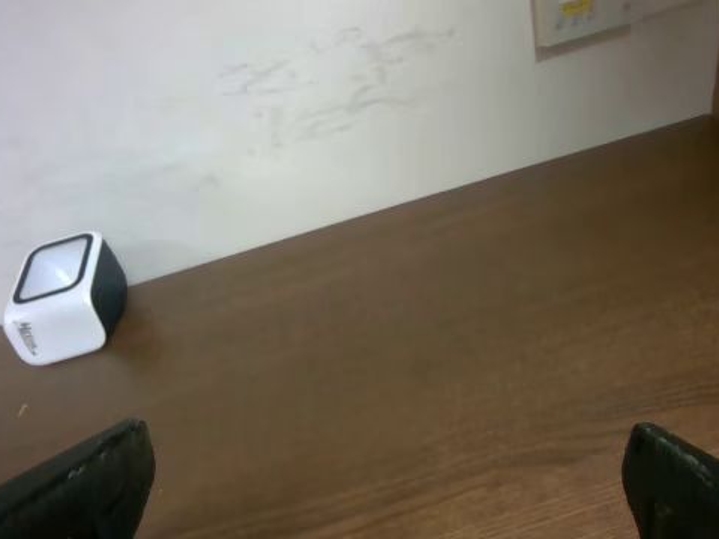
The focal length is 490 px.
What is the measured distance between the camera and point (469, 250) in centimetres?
48.2

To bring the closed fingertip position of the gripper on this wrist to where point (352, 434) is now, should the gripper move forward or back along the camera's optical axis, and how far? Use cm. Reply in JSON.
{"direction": "forward", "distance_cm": 22.4}

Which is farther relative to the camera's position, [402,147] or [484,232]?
[402,147]

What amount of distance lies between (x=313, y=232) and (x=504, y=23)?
0.331 m

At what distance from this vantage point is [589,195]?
516 mm

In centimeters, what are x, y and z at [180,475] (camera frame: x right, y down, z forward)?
(-11.9, 13.8, 33.1)

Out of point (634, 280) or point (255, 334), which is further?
point (255, 334)

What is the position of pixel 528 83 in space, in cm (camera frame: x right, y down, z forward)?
(20.4, -22.5, 57.3)

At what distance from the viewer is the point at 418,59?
1.787 ft

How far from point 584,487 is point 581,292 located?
176mm

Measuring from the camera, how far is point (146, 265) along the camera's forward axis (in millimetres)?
625

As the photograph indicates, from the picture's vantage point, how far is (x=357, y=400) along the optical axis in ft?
1.131

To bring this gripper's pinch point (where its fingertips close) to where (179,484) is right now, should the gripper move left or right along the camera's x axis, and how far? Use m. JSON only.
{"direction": "left", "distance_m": 0.123}

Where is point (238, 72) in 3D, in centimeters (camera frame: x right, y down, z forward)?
(-12.9, -21.3, 53.0)

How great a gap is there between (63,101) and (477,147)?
46.6 cm

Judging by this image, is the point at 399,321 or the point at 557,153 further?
the point at 557,153

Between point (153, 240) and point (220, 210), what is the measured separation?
0.092 m

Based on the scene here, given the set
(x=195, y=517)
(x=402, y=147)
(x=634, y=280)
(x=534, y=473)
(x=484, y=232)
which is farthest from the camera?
(x=402, y=147)

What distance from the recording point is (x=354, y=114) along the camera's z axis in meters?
0.566

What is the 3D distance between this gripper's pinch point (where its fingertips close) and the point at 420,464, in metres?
0.208

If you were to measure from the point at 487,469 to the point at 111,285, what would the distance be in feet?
1.486

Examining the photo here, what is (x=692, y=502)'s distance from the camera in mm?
72

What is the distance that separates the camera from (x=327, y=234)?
611mm

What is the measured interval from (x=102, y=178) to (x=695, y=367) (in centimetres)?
59.5

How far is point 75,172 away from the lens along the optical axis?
560 mm

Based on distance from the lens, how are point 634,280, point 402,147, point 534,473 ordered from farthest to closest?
point 402,147, point 634,280, point 534,473

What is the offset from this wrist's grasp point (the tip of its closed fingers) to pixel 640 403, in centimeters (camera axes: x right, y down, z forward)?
(16.1, 4.5, 18.2)
